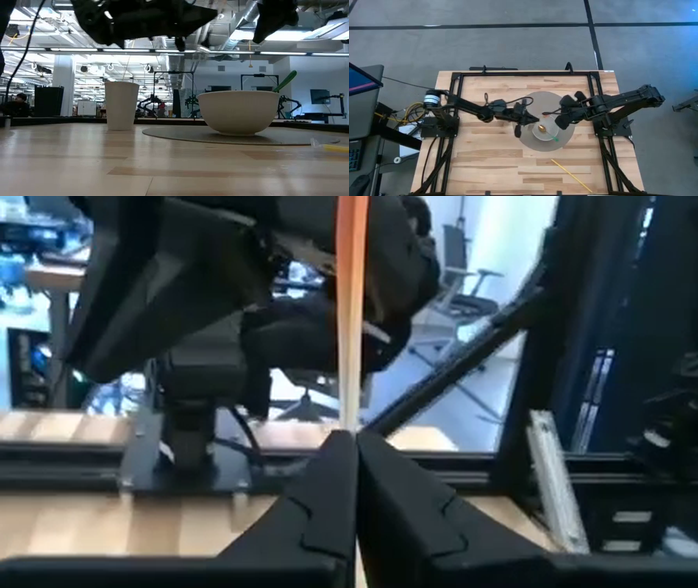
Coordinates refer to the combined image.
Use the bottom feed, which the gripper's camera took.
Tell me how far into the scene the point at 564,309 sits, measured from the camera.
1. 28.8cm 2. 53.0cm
2.
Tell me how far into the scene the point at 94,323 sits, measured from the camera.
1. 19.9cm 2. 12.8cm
1.
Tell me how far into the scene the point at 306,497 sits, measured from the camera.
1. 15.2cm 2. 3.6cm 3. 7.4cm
3.
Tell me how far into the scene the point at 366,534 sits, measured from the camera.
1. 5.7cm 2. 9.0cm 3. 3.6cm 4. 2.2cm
2.
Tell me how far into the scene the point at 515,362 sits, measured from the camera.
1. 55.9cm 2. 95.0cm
1.
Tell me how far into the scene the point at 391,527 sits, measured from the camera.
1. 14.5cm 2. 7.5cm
2.
